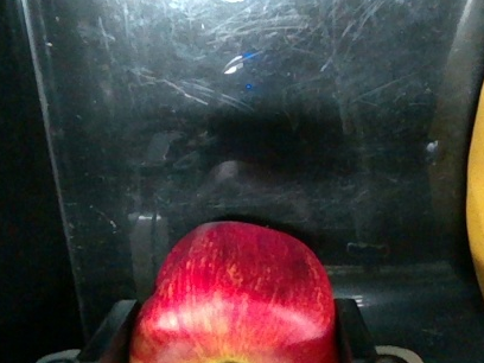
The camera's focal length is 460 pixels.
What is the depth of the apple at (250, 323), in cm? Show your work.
Real span: about 5.8 cm
Edges: (135, 323), (335, 323)
Span in pixels = 335 - 135 = 200 px
Distance from the camera = focal length * real span / span in pixels = 460 * 5.8 / 200 = 13.3 cm
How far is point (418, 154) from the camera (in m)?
0.18
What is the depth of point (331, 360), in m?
0.13
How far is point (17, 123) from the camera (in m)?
0.16
